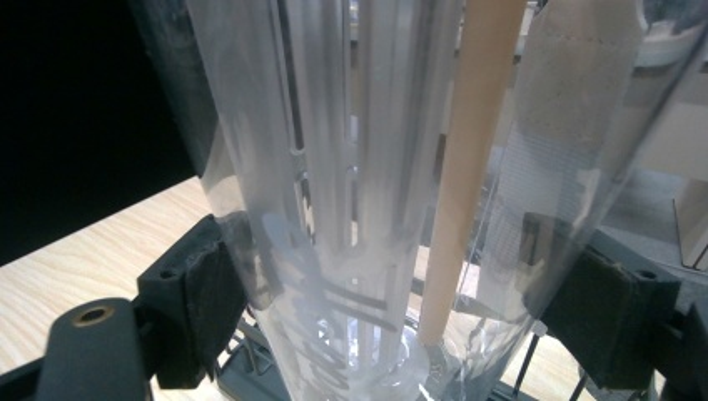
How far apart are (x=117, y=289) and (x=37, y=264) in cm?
11.3

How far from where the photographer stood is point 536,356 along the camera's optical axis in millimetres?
288

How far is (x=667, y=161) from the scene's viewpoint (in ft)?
4.115

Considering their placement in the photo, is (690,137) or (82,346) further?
(690,137)

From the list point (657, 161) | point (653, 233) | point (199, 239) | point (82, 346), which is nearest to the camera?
point (82, 346)

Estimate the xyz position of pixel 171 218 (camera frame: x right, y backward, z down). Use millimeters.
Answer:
(-230, -456, 22)

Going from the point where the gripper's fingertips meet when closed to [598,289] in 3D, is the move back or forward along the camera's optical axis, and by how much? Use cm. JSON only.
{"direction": "back", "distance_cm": 4.3}

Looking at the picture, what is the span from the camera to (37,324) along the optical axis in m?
0.319

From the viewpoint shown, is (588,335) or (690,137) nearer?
(588,335)

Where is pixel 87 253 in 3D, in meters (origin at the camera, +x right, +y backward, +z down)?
(-0.296, -0.401, 0.059)

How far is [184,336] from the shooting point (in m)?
0.066

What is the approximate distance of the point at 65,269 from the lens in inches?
14.85

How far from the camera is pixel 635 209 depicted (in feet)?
5.245

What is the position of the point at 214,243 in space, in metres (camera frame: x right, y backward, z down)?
(-0.029, -0.076, 0.009)

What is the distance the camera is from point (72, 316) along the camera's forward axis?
60mm

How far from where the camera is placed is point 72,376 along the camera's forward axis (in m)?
0.048

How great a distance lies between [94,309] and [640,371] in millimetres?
99

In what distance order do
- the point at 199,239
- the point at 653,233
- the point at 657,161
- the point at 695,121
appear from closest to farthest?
the point at 199,239, the point at 695,121, the point at 657,161, the point at 653,233

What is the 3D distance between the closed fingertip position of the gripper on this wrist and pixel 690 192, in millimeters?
1926

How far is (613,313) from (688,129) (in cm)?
154.2

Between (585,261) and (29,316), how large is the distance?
434 mm

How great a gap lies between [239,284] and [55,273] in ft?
1.342

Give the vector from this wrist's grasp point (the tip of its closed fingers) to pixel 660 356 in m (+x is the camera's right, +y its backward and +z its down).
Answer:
(0.045, 0.049, 0.021)

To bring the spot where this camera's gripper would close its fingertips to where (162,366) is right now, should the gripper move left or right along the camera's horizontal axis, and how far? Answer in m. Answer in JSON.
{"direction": "left", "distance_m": 0.045}

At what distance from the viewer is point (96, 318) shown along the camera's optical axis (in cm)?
6.1

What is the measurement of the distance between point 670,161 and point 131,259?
1.602 m
